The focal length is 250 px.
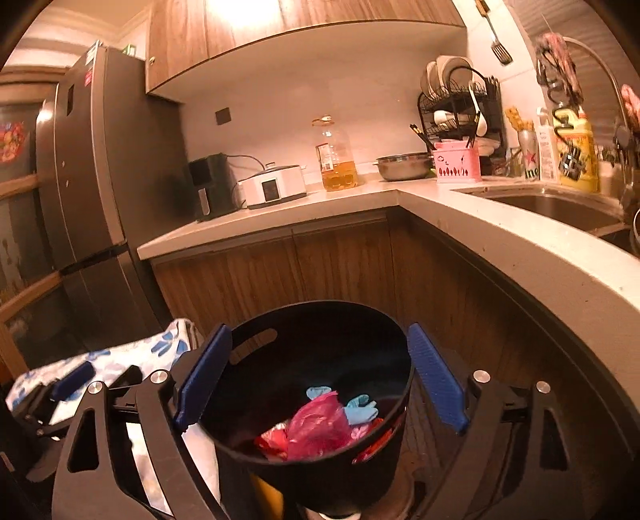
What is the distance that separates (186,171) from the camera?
102.6 cm

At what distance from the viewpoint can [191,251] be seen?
80.6 cm

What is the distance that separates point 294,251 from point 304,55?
1003mm

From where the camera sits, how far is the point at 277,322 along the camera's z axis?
1.078ft

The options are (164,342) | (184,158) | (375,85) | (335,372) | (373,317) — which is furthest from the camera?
(184,158)

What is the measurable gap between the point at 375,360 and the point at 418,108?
4.211ft

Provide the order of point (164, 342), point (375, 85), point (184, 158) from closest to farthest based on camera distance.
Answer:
1. point (164, 342)
2. point (375, 85)
3. point (184, 158)

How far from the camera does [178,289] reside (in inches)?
34.12

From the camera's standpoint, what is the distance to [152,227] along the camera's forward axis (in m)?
0.90

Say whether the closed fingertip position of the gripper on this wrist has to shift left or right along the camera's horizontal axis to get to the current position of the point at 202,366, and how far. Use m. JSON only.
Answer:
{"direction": "left", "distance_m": 0.046}

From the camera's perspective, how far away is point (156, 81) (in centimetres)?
74.4

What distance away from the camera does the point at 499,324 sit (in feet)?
0.86

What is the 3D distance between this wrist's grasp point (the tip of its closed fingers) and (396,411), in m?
0.09

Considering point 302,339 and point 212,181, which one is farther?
point 212,181

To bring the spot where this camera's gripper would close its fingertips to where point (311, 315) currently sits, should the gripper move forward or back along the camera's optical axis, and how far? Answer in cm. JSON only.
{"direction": "forward", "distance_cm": 19.7}

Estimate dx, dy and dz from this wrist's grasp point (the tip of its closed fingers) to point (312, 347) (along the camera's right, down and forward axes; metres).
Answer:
(-0.010, 0.085, 0.206)

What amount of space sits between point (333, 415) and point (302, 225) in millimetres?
608

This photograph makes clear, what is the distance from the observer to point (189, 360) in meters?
0.08

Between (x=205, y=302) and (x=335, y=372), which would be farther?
(x=205, y=302)

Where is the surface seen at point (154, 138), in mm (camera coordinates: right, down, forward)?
(-803, -604, 904)

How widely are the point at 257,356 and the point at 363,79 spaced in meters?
1.33

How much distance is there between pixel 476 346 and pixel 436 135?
1.08m

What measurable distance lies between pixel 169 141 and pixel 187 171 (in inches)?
10.16

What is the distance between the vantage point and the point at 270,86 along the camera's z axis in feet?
3.49

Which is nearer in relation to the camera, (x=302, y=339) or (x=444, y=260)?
(x=302, y=339)

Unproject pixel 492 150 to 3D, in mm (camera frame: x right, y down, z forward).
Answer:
(689, -442, 725)

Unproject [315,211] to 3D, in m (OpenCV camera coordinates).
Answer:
(-0.010, -0.149, 0.717)
